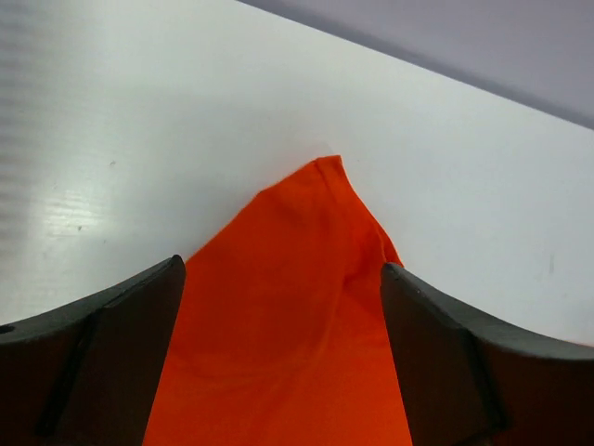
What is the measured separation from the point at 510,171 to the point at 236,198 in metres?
0.300

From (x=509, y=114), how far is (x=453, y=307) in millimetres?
369

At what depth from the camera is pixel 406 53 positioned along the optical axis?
323 millimetres

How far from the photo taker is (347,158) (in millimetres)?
300

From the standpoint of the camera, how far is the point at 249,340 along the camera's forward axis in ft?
0.857

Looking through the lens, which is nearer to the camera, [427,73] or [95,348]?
[95,348]

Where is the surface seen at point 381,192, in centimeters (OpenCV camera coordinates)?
(7.5, -2.8, 31.5)

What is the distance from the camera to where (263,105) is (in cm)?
26.9

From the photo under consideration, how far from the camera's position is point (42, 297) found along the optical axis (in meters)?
0.214

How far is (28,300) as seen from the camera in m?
0.211

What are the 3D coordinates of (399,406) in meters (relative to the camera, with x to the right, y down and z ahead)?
(0.093, 0.162, 0.323)

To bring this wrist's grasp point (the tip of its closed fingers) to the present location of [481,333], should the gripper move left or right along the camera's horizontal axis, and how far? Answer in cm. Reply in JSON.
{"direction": "right", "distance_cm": 4.6}

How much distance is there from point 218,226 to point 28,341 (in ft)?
0.628

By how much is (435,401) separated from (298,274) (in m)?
0.186

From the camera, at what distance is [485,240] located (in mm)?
370

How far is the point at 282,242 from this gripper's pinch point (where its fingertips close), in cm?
12.1

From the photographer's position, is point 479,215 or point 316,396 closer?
point 316,396

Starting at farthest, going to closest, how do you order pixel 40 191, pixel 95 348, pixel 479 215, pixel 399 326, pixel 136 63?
pixel 479 215, pixel 136 63, pixel 40 191, pixel 399 326, pixel 95 348

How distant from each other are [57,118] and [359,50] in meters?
0.231

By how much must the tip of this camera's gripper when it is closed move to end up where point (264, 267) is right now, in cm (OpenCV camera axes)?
(-1.6, 1.3, 11.6)

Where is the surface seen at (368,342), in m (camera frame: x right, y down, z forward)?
(0.062, 0.099, 0.305)

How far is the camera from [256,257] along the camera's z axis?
26.3 centimetres

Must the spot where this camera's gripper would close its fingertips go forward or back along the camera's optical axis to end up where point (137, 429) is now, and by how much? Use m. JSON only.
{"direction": "back", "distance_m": 0.040}

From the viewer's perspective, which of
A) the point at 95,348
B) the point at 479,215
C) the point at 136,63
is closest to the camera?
the point at 95,348

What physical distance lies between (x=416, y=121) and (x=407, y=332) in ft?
0.859

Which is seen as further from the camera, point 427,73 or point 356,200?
point 427,73

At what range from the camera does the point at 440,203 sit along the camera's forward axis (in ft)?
1.125
